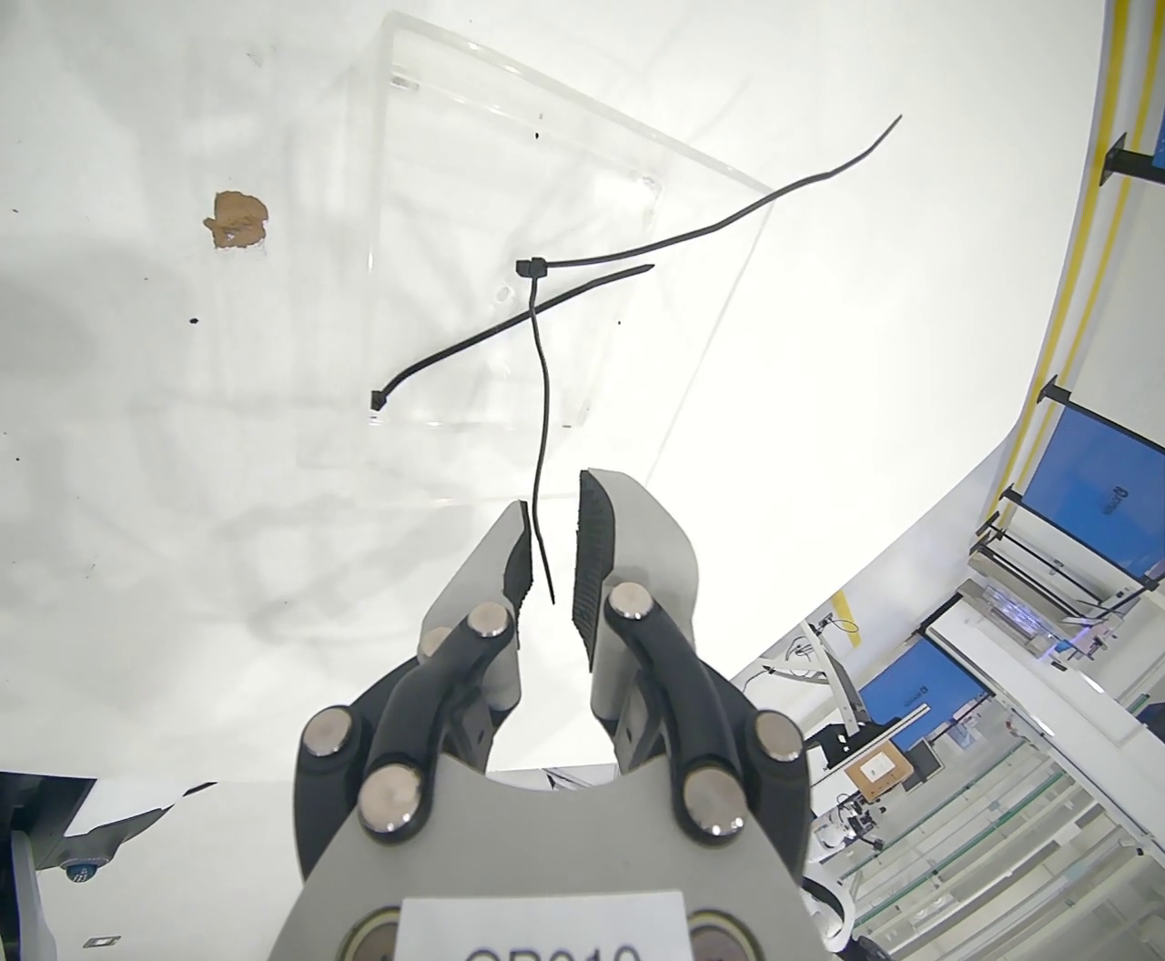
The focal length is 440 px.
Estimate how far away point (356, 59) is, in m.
0.09
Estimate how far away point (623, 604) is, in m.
0.08
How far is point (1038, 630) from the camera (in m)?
3.31
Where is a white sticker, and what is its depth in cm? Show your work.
Location: (592, 925)
Endpoints: (400, 925), (686, 925)
Apparent size = 686 - 400 = 286 px
Physical size ~ 3.1 cm
Distance = focal length * physical size / apparent size = 440 * 3.1 / 286 = 4.8 cm
